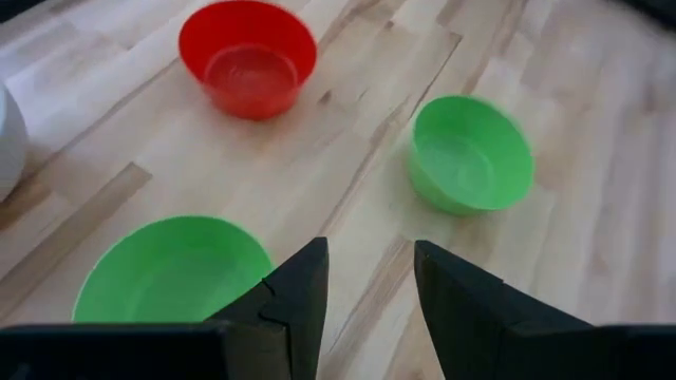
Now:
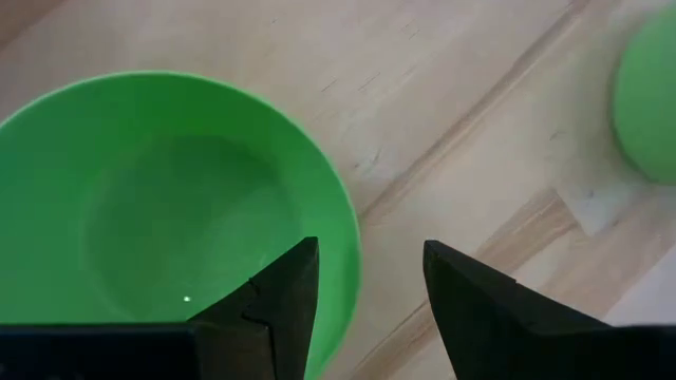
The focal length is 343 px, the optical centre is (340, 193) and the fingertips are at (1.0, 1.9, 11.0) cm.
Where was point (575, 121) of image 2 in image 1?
[398, 196]
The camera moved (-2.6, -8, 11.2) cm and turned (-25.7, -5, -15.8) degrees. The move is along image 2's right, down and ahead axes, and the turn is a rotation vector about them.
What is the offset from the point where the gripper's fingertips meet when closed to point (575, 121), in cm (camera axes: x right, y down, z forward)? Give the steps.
Match in image 1: (398, 196)
Lens distortion: small
Corrected for the turn = (398, 196) rotated by (25.7, 5, 15.8) degrees = (456, 55)
Disparity in x = 456 - 575 = -119 px
Pixels from centre = 456 - 340 = 116 px
Depth = (focal length · move right - pixels from centre · move ahead) / disparity = (343 · (-2.6) - 116 · 11.2) / (-119) = (-891.8 - 1299.2) / (-119) = -2191 / (-119) = 18.4 cm
Right of the camera = (x - centre x) · depth / focal length = (575 - 340) · 18.4 / 343 = 12.6 cm
Down from the camera = (y - centre y) · depth / focal length = (121 - 193) · 18.4 / 343 = -3.9 cm
From the fingertips = (right, down, depth) - fingertips = (12.6, -3.9, 18.4) - (1.0, 1.9, 11.0) = (11.6, -5.8, 7.4) cm
If I closed now, would that point be between the fingertips? no
